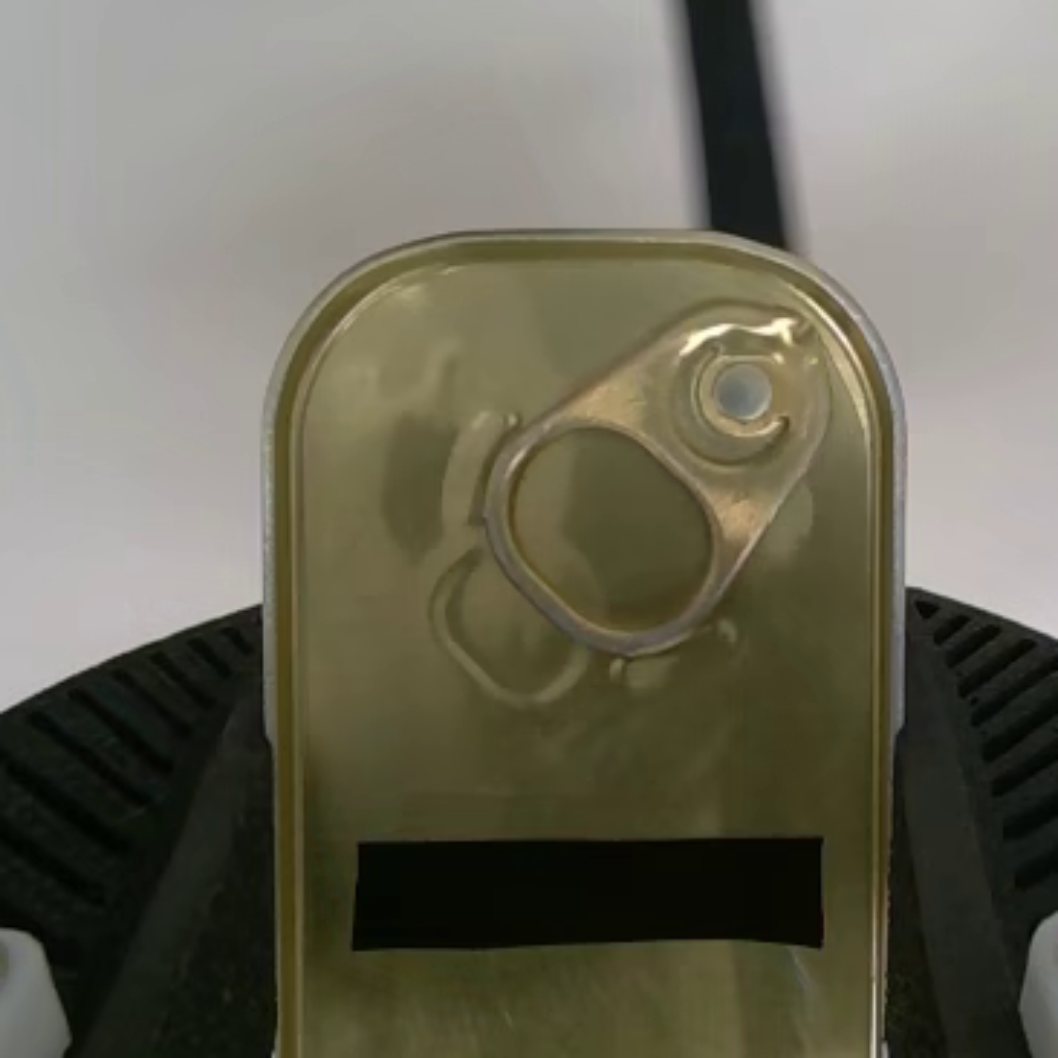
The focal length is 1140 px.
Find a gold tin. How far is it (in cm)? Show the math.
Position in the image: (406, 727)
Endpoints: (270, 737), (891, 737)
Span in pixels = 891 - 270 = 621 px
Actual span ≈ 5.2 cm
Distance from the camera = focal length · actual span / span in pixels = 1140 · 5.2 / 621 = 9.5 cm
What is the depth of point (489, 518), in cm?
9.4
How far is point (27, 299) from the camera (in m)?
0.247
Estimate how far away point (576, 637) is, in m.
0.094
